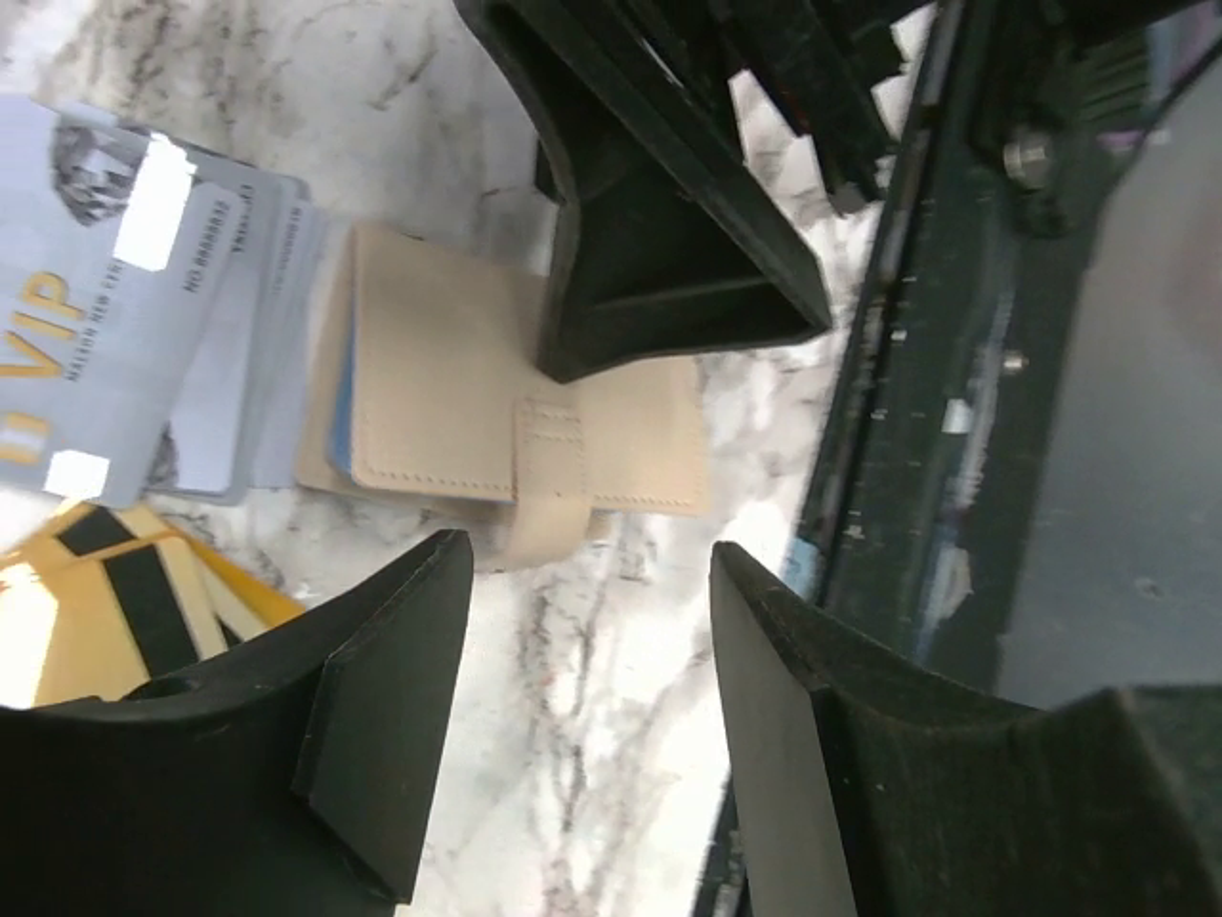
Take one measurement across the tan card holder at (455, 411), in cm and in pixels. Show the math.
Physical span ≈ 12.1 cm
Edge pixels: (321, 341), (704, 498)
Span in pixels = √((704 - 321)² + (498 - 341)²) = 414 px
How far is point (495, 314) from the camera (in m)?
0.206
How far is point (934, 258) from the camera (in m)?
0.336
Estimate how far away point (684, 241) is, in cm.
15.4
